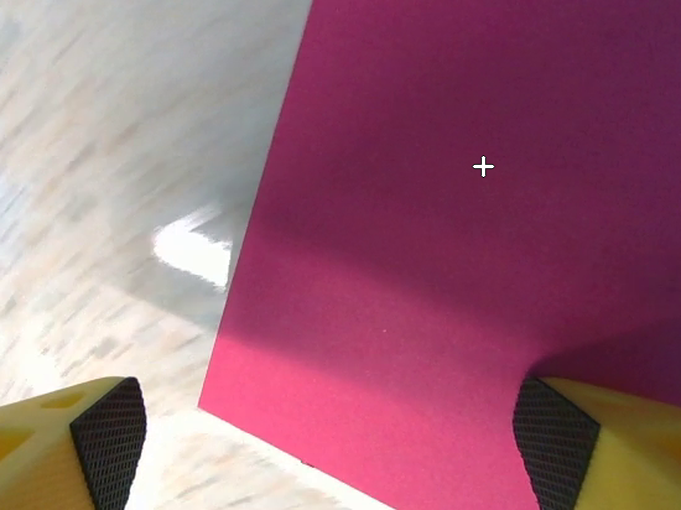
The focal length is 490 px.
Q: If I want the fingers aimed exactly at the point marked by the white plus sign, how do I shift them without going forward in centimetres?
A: 3 right and 4 up
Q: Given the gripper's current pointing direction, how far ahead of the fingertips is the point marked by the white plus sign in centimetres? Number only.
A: 1
